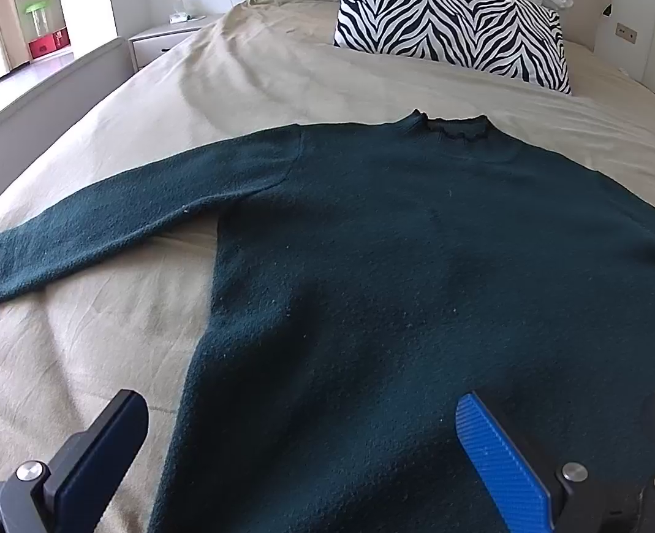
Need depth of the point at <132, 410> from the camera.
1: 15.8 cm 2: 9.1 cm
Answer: 2
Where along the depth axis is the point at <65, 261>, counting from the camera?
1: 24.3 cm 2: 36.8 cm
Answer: 1
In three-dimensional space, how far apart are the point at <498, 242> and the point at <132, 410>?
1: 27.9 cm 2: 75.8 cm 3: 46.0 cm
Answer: 1
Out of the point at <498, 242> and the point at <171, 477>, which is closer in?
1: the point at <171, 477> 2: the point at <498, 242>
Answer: 1
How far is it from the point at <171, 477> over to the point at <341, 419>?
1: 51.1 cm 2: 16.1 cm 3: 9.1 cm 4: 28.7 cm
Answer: 3
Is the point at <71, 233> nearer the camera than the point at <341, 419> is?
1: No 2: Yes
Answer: 1
